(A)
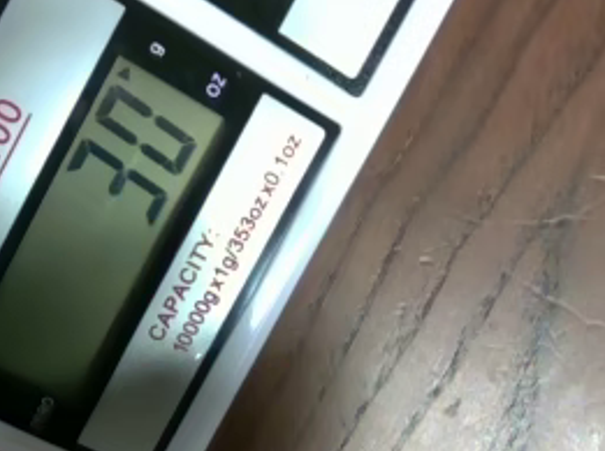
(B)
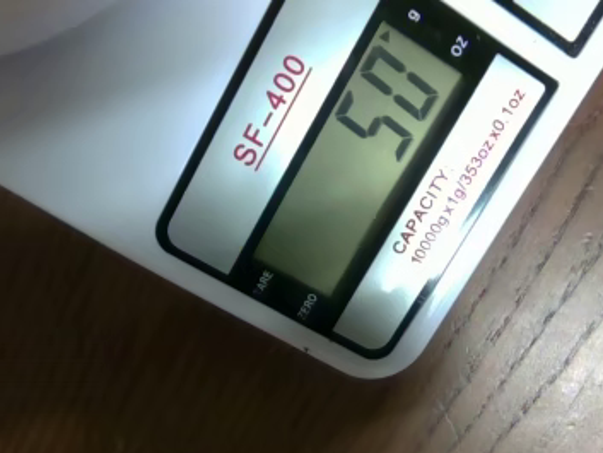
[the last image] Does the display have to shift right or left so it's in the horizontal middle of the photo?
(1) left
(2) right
(1) left

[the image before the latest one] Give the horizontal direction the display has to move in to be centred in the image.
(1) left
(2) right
(2) right

